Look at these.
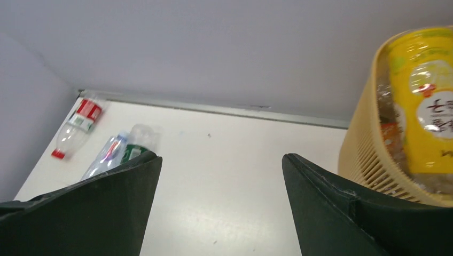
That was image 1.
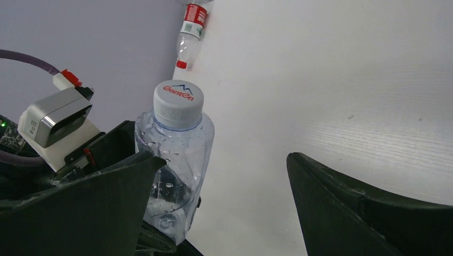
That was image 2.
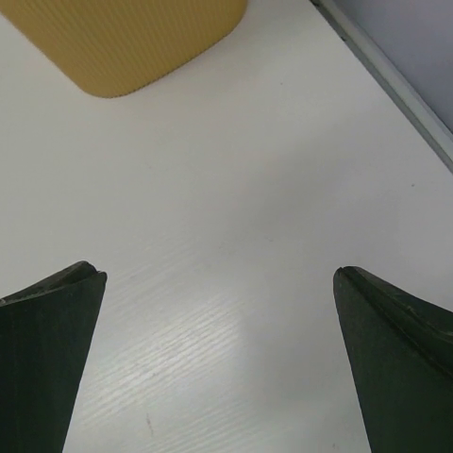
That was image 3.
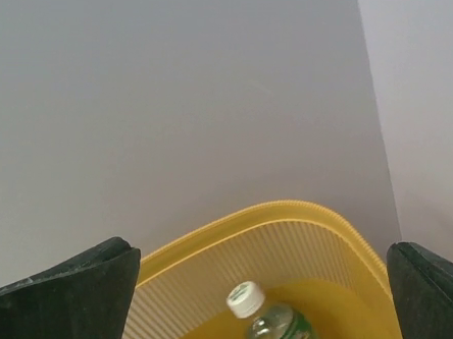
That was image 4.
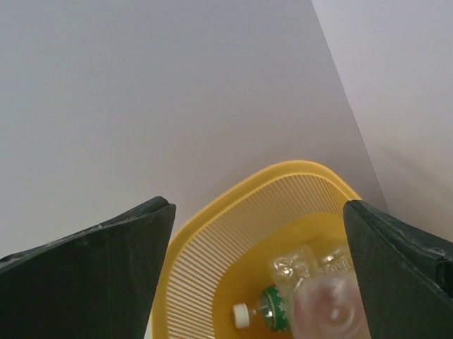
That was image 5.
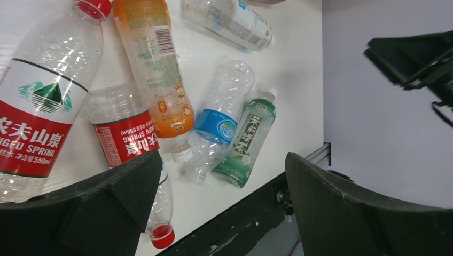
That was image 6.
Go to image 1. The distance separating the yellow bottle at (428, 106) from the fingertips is 26.0 centimeters.
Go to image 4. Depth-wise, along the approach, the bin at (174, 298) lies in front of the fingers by 9.5 centimeters.
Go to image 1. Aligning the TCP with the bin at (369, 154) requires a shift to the right.
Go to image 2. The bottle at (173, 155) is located 3.0 centimeters from the end effector's fingertips.
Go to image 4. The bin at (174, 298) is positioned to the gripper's left.
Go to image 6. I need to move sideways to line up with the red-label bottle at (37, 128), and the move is 16.0 centimeters to the left.
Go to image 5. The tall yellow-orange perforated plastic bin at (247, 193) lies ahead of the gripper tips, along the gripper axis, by 14.3 centimeters.
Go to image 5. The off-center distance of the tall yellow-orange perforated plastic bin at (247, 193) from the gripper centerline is 1.7 centimeters to the left.
